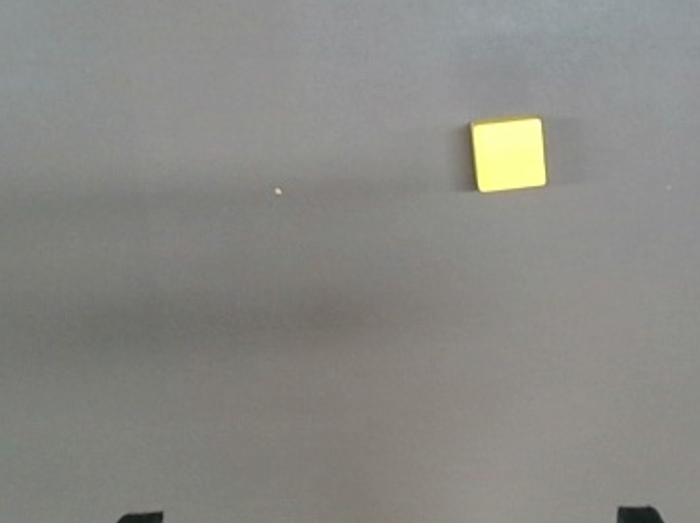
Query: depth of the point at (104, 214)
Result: around 64.8 centimeters
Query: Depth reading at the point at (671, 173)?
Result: around 58.3 centimeters
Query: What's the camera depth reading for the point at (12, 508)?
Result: around 72.8 centimeters
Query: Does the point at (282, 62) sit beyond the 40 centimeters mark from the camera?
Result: yes
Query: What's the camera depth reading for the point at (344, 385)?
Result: around 66.1 centimeters
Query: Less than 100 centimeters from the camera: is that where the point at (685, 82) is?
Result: yes
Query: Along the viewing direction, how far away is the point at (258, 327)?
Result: around 65.7 centimeters
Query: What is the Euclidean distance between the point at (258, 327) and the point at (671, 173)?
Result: around 36.0 centimeters
